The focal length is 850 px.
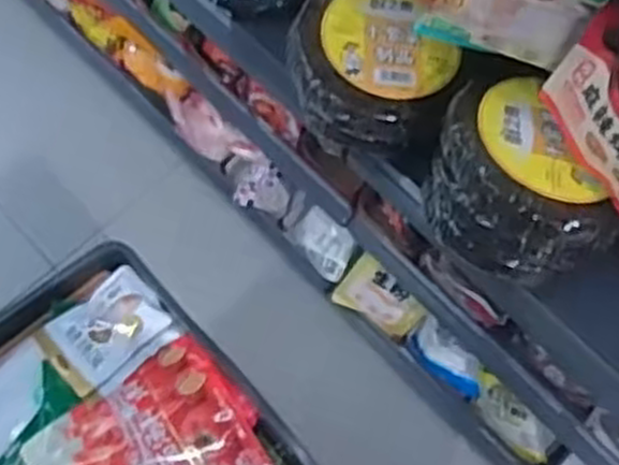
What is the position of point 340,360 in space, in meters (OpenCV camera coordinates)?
(0.057, 0.230, 1.539)

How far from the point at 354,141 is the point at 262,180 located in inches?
20.61

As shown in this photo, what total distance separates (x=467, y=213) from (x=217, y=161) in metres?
0.768

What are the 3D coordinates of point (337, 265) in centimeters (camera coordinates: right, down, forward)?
(4.8, 5.6, 143.7)

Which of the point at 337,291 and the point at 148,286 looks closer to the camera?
the point at 148,286

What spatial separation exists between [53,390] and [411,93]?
0.605 meters

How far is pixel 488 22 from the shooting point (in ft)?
2.453

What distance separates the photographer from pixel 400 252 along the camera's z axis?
4.118 ft

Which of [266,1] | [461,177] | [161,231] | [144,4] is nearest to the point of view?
[461,177]

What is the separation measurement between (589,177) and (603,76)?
0.122 metres

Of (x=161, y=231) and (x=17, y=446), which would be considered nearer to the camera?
(x=17, y=446)

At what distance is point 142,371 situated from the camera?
112.0cm

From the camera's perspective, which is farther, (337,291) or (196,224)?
(196,224)

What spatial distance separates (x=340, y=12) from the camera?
0.931 meters

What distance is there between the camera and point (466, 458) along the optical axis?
149.9cm

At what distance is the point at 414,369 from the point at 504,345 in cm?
31.7

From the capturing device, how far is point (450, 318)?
126.4 cm

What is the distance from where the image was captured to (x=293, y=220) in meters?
1.511

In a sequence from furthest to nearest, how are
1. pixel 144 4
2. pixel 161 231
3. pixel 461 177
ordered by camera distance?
pixel 161 231 → pixel 144 4 → pixel 461 177

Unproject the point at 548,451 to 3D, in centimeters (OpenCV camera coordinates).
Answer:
(37.1, 33.9, 130.5)

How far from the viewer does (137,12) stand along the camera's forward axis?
140.9 centimetres

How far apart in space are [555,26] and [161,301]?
653 millimetres

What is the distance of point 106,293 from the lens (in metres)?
1.155
